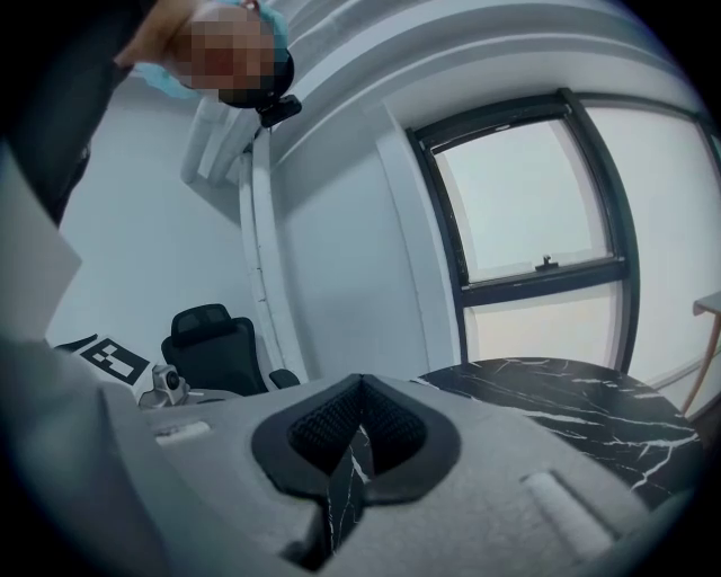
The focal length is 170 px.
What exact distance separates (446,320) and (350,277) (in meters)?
0.410

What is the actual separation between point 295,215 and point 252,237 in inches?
10.13

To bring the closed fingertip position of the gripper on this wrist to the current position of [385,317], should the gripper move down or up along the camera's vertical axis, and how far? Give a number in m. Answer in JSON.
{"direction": "down", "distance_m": 0.051}

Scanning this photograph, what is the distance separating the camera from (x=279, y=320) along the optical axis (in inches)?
27.77

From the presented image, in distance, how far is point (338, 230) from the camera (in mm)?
715

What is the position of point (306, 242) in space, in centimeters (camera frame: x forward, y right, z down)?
(83.6, -28.5, -24.7)

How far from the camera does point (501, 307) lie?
2.238 feet

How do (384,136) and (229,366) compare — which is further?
(229,366)

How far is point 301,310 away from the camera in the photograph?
0.939m

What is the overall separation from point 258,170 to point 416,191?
762 mm

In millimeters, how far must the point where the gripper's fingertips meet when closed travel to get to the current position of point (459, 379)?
506

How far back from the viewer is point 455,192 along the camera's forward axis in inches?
28.10

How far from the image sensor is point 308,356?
979 millimetres

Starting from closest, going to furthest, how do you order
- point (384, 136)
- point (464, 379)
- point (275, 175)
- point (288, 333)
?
point (464, 379) < point (384, 136) < point (288, 333) < point (275, 175)

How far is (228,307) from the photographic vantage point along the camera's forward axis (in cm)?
91.9

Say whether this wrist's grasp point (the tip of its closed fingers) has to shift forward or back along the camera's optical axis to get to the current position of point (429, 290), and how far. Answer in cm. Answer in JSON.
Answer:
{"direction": "forward", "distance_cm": 43.1}

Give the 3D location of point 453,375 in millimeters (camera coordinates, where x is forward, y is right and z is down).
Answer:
(472, 292, 273)

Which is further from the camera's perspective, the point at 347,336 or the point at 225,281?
the point at 225,281

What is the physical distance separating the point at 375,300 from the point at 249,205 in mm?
822

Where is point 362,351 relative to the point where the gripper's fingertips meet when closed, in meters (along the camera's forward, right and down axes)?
(0.636, 0.007, 0.221)

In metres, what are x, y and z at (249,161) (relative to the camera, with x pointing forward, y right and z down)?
(0.738, -0.655, -0.751)

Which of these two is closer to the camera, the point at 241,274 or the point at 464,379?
the point at 464,379

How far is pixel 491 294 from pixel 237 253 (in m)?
1.528

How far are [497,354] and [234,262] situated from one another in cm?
168.5

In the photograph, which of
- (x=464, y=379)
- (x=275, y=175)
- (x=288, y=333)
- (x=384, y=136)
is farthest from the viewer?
(x=275, y=175)

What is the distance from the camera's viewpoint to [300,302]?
932 millimetres

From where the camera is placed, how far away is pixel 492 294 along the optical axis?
65.9 centimetres
